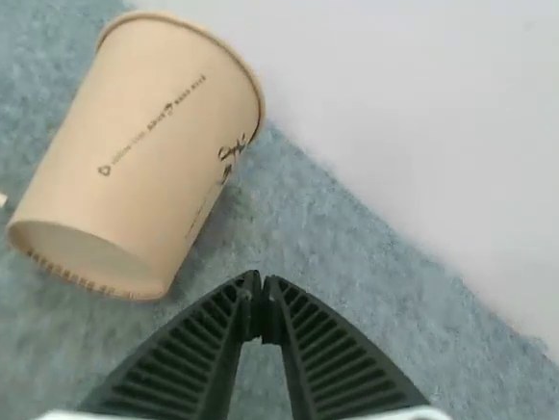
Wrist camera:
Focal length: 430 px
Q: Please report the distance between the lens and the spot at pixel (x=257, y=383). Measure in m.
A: 0.188 metres
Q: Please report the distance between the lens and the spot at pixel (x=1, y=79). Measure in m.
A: 0.196 metres
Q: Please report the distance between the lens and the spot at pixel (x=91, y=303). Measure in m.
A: 0.171 metres
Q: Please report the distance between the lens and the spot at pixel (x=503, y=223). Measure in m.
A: 0.253 metres
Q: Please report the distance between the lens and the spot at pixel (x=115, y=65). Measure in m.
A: 0.162 metres
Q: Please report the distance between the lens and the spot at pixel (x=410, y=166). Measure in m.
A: 0.255 metres
